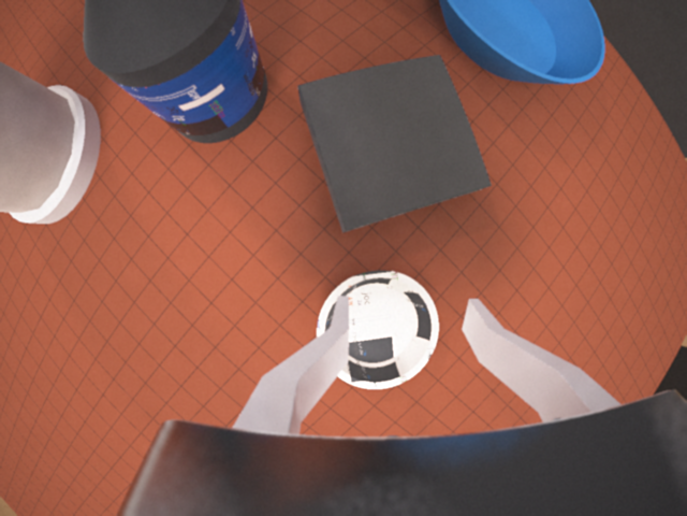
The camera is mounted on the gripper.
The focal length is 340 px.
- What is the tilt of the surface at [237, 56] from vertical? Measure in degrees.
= 0
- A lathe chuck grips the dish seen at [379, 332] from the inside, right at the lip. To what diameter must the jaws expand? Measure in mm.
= 52
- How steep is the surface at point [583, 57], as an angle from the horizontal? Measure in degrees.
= 67
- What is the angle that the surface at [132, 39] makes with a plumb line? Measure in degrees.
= 35
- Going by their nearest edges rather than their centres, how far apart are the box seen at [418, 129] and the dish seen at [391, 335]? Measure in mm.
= 21
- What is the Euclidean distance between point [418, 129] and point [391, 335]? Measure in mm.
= 105
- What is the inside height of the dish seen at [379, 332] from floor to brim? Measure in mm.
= 14
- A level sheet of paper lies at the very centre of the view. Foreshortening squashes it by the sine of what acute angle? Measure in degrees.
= 86
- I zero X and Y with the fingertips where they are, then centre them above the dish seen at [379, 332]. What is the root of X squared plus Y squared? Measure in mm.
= 16
